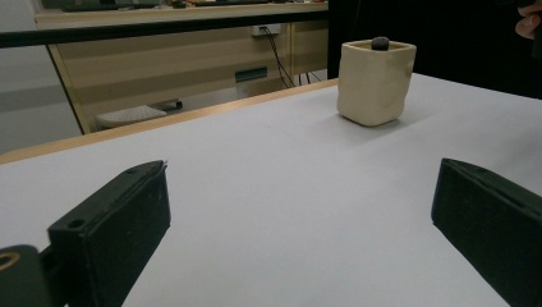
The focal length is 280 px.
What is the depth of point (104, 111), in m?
1.324
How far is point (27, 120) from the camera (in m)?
1.144
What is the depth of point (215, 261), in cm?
20.9
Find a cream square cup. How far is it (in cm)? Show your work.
Position in the image: (375, 72)
Opposite edges: (370, 126), (378, 51)
Apparent span = sqrt((378 - 370)**2 + (126 - 51)**2) = 75 px
Actual span ~ 10.3 cm
Depth = focal length * actual span / apparent span = 280 * 10.3 / 75 = 38.5 cm
